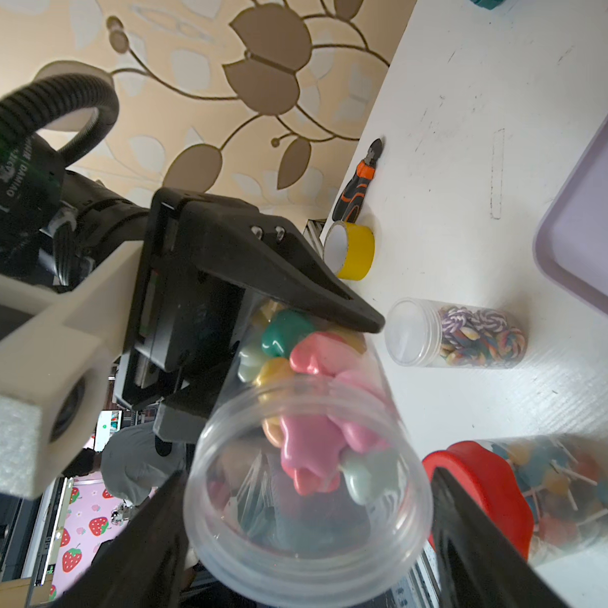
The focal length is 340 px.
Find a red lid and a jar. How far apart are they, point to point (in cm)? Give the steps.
Red lid: pixel (481, 471), depth ≈ 20.5 cm
Jar: pixel (538, 484), depth ≈ 21.3 cm
Difference in the image plane ≈ 4.1 cm
Depth difference = 21.3 − 20.5 = 0.8 cm
Straight-line distance = √(difference in the image plane² + depth difference²) = √(4.1² + 0.8²) = 4.2 cm
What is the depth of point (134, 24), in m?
0.515
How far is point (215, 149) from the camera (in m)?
0.650
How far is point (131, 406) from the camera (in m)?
0.156
